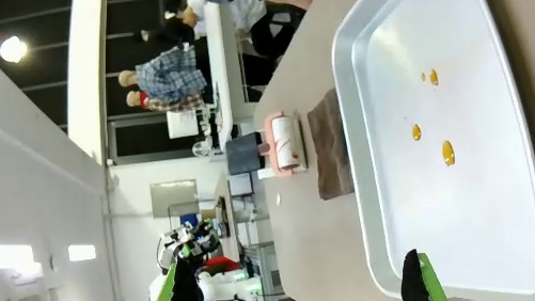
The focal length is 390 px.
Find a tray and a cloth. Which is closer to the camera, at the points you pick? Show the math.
Tray: pixel (471, 212), depth ≈ 33.6 cm
Cloth: pixel (324, 119), depth ≈ 66.9 cm
Depths: 33.6 < 66.9
Closer: tray
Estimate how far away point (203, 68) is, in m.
4.25
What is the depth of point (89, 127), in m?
5.82
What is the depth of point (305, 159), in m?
0.81
